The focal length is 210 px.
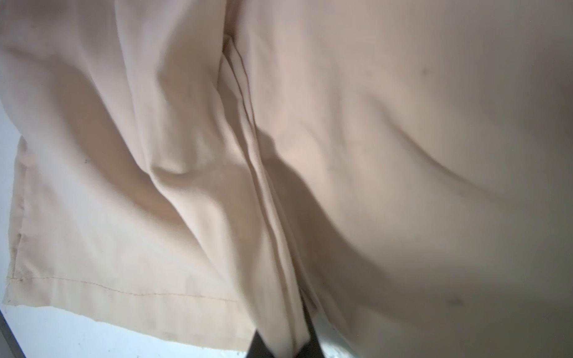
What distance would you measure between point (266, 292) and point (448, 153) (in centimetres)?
9.3

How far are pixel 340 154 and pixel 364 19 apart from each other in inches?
2.31

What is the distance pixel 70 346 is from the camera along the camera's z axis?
160 millimetres

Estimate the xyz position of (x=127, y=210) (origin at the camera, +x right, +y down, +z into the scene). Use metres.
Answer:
(-0.090, 0.017, 0.118)

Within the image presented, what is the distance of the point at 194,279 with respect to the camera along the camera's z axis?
0.397ft

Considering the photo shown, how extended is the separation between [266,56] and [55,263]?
0.207 meters

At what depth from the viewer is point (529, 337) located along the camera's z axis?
0.280 ft

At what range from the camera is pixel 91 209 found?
0.439 feet

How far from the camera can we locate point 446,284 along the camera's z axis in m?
0.093

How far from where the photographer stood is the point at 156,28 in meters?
0.092

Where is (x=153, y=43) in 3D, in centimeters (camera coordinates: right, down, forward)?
(-5.8, -5.6, 9.1)

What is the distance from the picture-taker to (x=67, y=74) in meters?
0.139

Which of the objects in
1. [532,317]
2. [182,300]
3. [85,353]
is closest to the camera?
[532,317]

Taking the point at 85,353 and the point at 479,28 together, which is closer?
the point at 479,28

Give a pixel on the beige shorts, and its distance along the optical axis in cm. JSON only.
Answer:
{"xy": [375, 156], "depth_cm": 9.3}

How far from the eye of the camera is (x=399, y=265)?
0.097m

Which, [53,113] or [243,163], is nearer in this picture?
[243,163]

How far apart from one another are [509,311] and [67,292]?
0.267 meters
